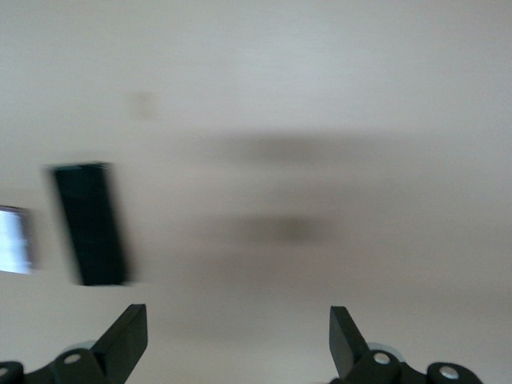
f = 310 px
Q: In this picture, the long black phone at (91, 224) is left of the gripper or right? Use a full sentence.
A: To bring the tool in line with the long black phone at (91, 224), nudge it left.
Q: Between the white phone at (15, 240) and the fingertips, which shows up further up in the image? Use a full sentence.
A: The white phone at (15, 240) is further up in the image.
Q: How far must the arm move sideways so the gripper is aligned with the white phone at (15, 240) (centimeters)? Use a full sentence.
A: The left/right displacement of the white phone at (15, 240) relative to the tool tip is 29.8 centimeters to the left.
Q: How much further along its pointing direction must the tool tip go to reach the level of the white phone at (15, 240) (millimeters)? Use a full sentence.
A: Ignoring sideways offset, the white phone at (15, 240) is ahead of the fingertips along the gripper's axis by 224 millimeters.
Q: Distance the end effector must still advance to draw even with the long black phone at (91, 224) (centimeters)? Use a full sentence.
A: In the pointing direction, the distance still to close between the jaws and the long black phone at (91, 224) is 21.4 centimeters.
